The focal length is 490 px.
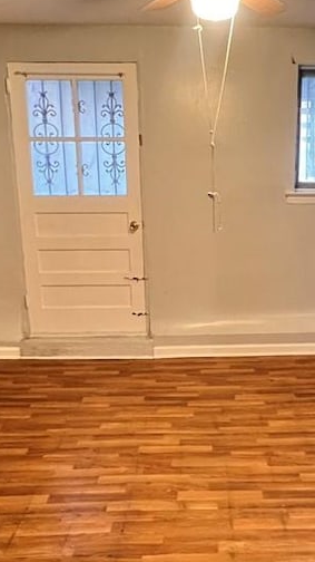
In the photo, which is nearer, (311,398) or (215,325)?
(311,398)

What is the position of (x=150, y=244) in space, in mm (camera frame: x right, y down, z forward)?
(-27, -279, 3700)

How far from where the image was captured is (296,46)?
3.30m

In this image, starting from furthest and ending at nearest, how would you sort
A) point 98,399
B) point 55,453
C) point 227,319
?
point 227,319, point 98,399, point 55,453

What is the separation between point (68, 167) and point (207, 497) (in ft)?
8.14

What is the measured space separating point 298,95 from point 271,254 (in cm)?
118

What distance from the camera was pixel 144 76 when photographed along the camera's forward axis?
136 inches

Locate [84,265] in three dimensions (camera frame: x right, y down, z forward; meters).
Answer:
(-0.53, -0.12, 3.81)

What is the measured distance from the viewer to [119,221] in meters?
3.69

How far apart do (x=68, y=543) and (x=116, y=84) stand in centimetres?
286

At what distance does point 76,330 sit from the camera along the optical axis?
3926 millimetres

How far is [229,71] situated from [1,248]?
7.01ft

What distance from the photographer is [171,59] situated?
3406 millimetres

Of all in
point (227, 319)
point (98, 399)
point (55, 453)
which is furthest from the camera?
point (227, 319)

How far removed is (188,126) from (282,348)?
6.03ft

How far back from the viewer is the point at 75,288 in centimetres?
385

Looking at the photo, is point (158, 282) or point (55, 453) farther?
point (158, 282)

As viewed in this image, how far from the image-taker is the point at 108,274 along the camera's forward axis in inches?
149

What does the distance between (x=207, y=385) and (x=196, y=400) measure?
0.78ft

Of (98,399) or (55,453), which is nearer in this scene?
(55,453)

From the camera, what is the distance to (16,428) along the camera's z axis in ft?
9.64

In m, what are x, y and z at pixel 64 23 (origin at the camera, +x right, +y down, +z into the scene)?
(-0.62, -1.77, 3.41)

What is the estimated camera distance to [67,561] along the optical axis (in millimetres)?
1945
